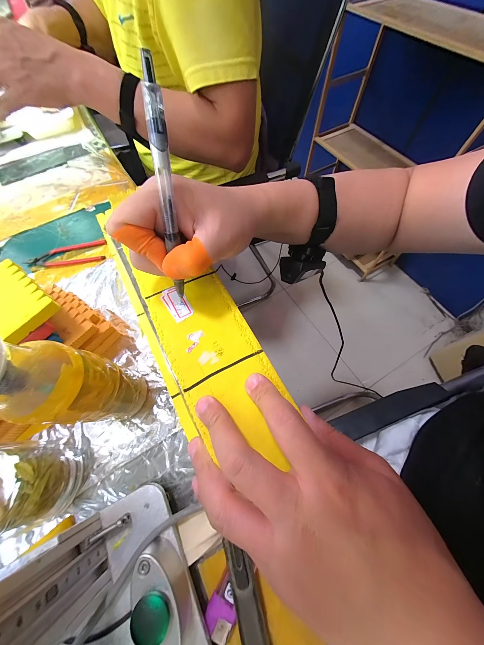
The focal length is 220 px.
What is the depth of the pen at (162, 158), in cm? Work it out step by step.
Opposite edges: (144, 48), (182, 298)
True size parallel to the image plane ~ 17.6 cm
Size in pixels = sqrt((182 - 144)**2 + (298 - 48)**2) = 253 px
Depth = focal length * true size / size in pixels = 220 * 17.6 / 253 = 15.3 cm
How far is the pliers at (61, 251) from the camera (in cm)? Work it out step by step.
Opposite edges: (29, 261), (103, 245)
True size parallel to the image plane ~ 11.2 cm
Size in pixels = sqrt((103 - 29)**2 + (261 - 245)**2) = 76 px
Depth = focal length * true size / size in pixels = 220 * 11.2 / 76 = 32.4 cm
